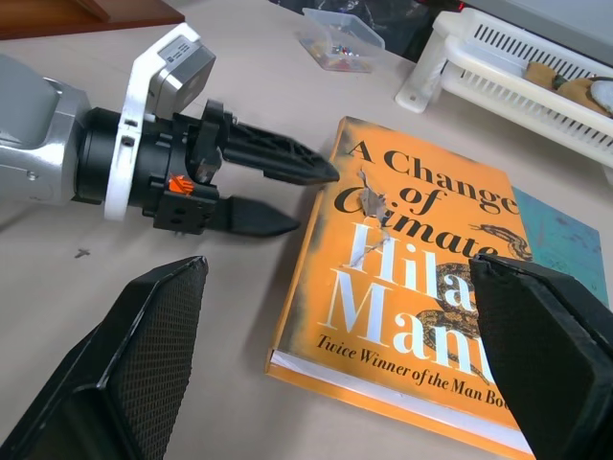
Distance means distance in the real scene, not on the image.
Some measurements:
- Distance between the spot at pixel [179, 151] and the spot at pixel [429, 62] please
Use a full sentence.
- The spot at pixel [179, 151] and the spot at pixel [429, 62] sit about 44.4 centimeters from each other.
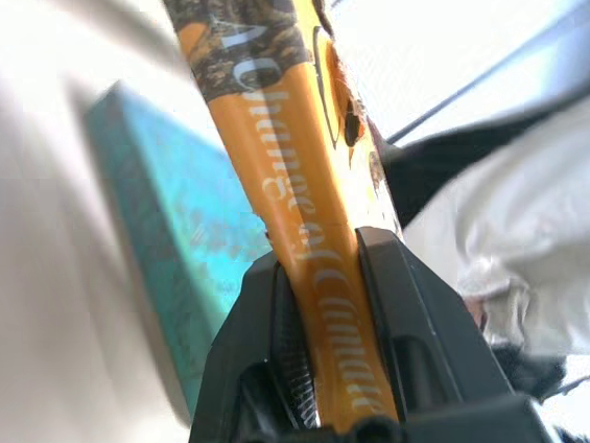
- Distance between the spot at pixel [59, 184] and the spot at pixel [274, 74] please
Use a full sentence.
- The spot at pixel [59, 184] and the spot at pixel [274, 74] sit about 19.8 centimeters from each other.
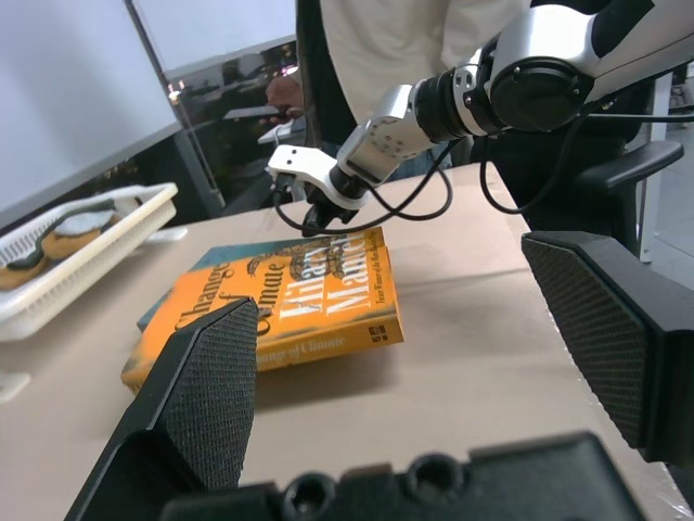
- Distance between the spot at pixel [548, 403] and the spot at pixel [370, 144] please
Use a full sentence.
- The spot at pixel [548, 403] and the spot at pixel [370, 144] sit about 25.8 centimeters from each other.
